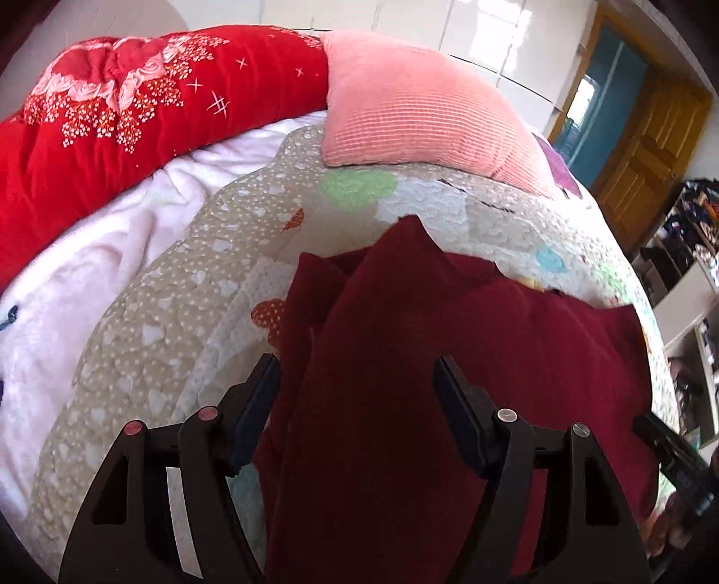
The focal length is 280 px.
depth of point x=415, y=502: 111 millimeters
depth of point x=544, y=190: 386 millimeters
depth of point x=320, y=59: 378 millimeters
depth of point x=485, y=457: 62 millimeters
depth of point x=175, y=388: 139 millimeters
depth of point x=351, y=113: 290 millimeters
